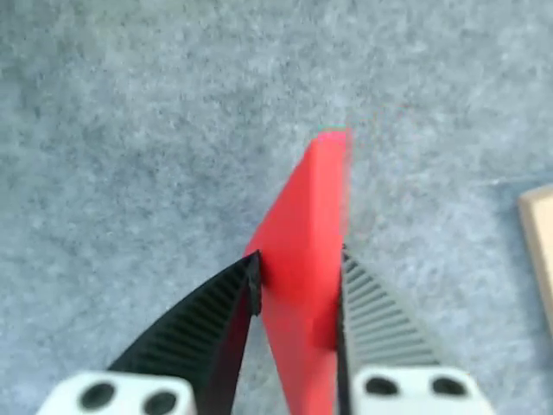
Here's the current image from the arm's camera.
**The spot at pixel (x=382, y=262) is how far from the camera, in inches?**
Looks like 4.9 in.

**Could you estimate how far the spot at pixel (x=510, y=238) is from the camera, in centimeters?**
The depth is 11.8 cm.

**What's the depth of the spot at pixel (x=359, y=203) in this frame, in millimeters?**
Somewhere near 118 mm.

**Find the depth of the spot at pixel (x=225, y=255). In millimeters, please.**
About 126 mm.

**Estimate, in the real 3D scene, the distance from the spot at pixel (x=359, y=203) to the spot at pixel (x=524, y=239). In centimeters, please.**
Around 5.1 cm.

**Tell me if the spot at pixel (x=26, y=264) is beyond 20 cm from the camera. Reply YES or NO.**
NO.

